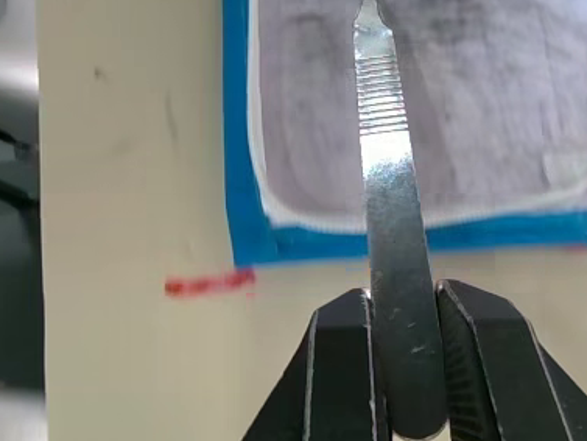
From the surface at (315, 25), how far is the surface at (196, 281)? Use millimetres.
approximately 72 millimeters
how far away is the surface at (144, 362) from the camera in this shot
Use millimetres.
approximately 141 millimeters
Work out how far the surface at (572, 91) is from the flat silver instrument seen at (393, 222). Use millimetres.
approximately 80 millimeters
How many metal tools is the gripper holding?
Just one
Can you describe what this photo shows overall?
A dark gripper at the bottom of the view holds a flat metal tool with a ridged section. Behind it is a cream-coloured surface with a greyish pad that has a white edge and a blue border. A red mark is visible on the surface, and the far left edge of the view is dark and blurry.
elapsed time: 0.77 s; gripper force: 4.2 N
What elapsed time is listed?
The elapsed time listed is 0.77 s.
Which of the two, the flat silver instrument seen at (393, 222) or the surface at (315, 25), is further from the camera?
the surface at (315, 25)
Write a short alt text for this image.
A black gripper holds a flat metal tool over a light work surface.
